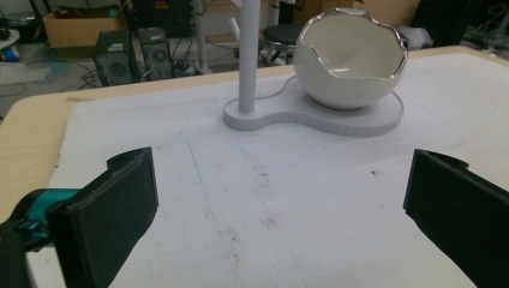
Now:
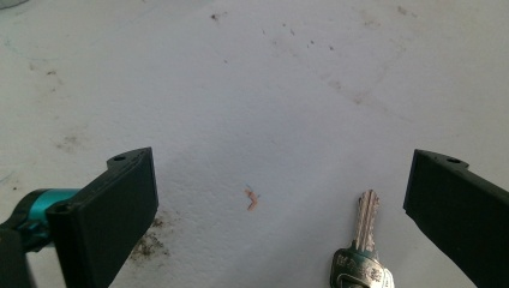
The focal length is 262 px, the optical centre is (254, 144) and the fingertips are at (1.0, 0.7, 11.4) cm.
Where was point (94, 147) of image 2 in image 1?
[285, 231]
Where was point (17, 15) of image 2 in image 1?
[250, 135]
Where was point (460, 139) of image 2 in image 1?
out of view
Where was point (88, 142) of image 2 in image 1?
[281, 227]
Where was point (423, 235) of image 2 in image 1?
out of view
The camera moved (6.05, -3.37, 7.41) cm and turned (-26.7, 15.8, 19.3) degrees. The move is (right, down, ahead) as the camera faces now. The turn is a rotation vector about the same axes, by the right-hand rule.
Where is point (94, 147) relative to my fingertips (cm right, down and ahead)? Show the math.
Same point in image 1: (285, 231)
Lens distortion: small
Without the rotation = (285, 231) rotated by (26.7, -15.8, -19.3) degrees = (218, 105)
Shift in x = 218 - 94 = 124 px
Pixels from centre = 218 - 254 = -36 px
Depth = (focal length * move right - pixels from centre * move ahead) / shift = (262 * 6.05 - (-36) * 7.41) / 124 = (1585.1 - (-266.76)) / 124 = 1851.86 / 124 = 14.9 cm
Right of the camera = (x - centre x) * depth / focal length = (94 - 254) * 14.9 / 262 = -9.1 cm
Down from the camera = (y - centre y) * depth / focal length = (147 - 144) * 14.9 / 262 = 0.2 cm
From the fingertips = (right, down, depth) - fingertips = (-9.1, 0.2, 14.9) - (1.0, 0.7, 11.4) = (-10.1, -0.5, 3.5) cm
Between the fingers? no
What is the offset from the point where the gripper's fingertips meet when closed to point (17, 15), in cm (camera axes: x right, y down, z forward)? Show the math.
Same point in image 1: (250, 135)
Lens distortion: small
Without the rotation = (250, 135) rotated by (26.7, -15.8, -19.3) degrees = (143, 15)
Shift in x = 143 - 17 = 126 px
Pixels from centre = 143 - 254 = -111 px
Depth = (focal length * move right - pixels from centre * move ahead) / shift = (262 * 6.05 - (-111) * 7.41) / 126 = (1585.1 - (-822.51)) / 126 = 2407.61 / 126 = 19.1 cm
Right of the camera ~ -17.4 cm
Down from the camera ~ -9.5 cm
From the fingertips = (right, down, depth) - fingertips = (-17.4, -9.5, 19.1) - (1.0, 0.7, 11.4) = (-18.4, -10.2, 7.7) cm
Between the fingers? no
